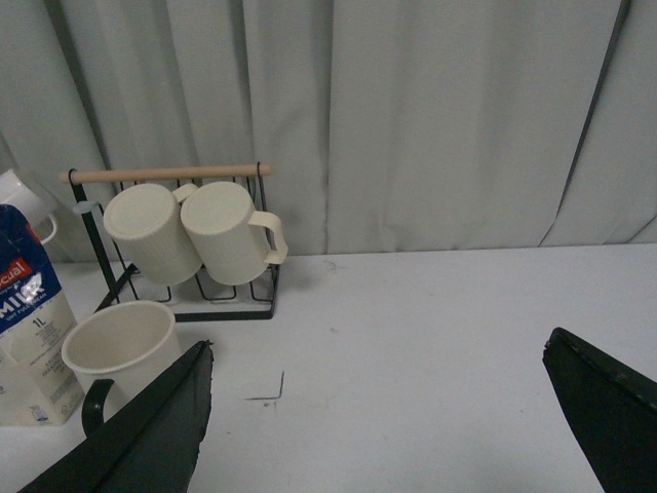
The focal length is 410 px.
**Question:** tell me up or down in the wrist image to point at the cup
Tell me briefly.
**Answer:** Head down to aim at the cup.

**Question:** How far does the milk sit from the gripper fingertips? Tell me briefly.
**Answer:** Distance is 36 cm.

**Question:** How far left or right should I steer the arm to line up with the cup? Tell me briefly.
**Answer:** I'd say 22 cm to the left.

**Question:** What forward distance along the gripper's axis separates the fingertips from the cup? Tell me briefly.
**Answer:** Roughly 22 cm ahead of the tips.

